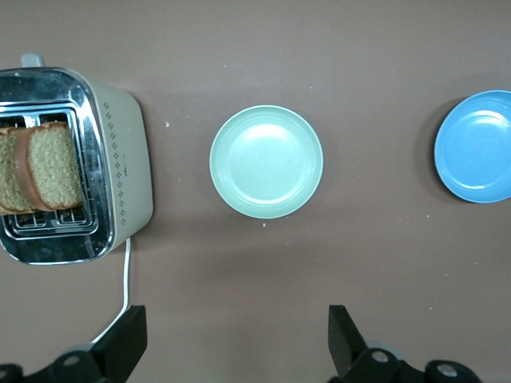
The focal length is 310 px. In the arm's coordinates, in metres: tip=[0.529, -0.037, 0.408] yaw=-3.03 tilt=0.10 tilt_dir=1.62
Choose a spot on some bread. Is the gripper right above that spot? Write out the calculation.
Bread: at (13, 203)
Where the gripper would land: (253, 186)
Offset right in the image ≈ -0.289 m
Offset up in the image ≈ 0.017 m (measured parallel to the ground, though from here the point appears below the landing spot)
Image right, in the arm's axes = (cos(yaw), sin(yaw)) = (cos(-3.03), sin(-3.03)) = (-0.994, -0.111)
Image up, in the arm's axes = (-sin(yaw), cos(yaw)) = (0.111, -0.994)
Move = offset right × image right + offset up × image up = -0.289 × (-0.994, -0.111) + 0.017 × (0.111, -0.994) = (0.289, 0.015) m
Target = tip + move = (0.529, -0.037) + (0.289, 0.015) = (0.818, -0.022) m
Distance to move = √(0.289² + 0.015²) = 0.289 m
Lined up (within 0.02 m)? 0.289 ≥ 0.02, so no
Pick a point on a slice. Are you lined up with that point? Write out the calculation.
Slice: at (45, 157)
Where the gripper would land: (253, 186)
Offset right in the image ≈ -0.240 m
Offset up in the image ≈ 0.071 m
Image right, in the arm's axes = (cos(yaw), sin(yaw)) = (cos(-3.03), sin(-3.03)) = (-0.994, -0.111)
Image up, in the arm's axes = (-sin(yaw), cos(yaw)) = (0.111, -0.994)
Move = offset right × image right + offset up × image up = -0.240 × (-0.994, -0.111) + 0.071 × (0.111, -0.994) = (0.246, -0.044) m
Target = tip + move = (0.529, -0.037) + (0.246, -0.044) = (0.775, -0.081) m
Distance to move = √(0.246² + (-0.044)²) = 0.250 m
Lined up (within 0.02 m)? 0.250 ≥ 0.02, so no
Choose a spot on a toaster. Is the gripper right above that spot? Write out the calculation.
Toaster: at (101, 115)
Where the gripper would land: (253, 186)
Offset right in the image ≈ -0.189 m
Offset up in the image ≈ 0.122 m
Image right, in the arm's axes = (cos(yaw), sin(yaw)) = (cos(-3.03), sin(-3.03)) = (-0.994, -0.111)
Image up, in the arm's axes = (-sin(yaw), cos(yaw)) = (0.111, -0.994)
Move = offset right × image right + offset up × image up = -0.189 × (-0.994, -0.111) + 0.122 × (0.111, -0.994) = (0.201, -0.100) m
Target = tip + move = (0.529, -0.037) + (0.201, -0.100) = (0.730, -0.137) m
Distance to move = √(0.201² + (-0.100)²) = 0.225 m
Lined up (within 0.02 m)? 0.225 ≥ 0.02, so no
